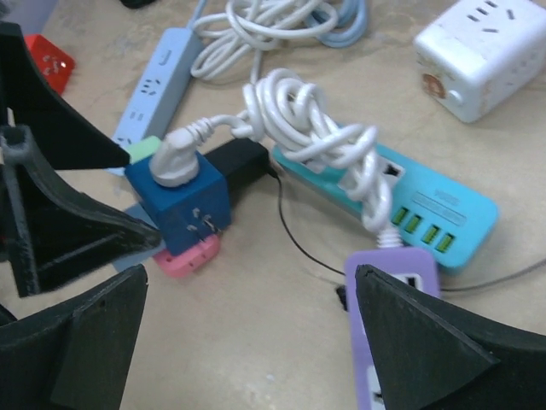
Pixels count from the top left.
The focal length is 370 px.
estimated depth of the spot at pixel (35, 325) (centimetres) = 8.4
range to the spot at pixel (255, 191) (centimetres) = 32.7
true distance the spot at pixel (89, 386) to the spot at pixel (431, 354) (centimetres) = 8.6
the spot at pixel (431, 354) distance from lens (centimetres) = 8.7
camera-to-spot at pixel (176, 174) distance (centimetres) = 25.9
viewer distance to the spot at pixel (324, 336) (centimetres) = 26.7
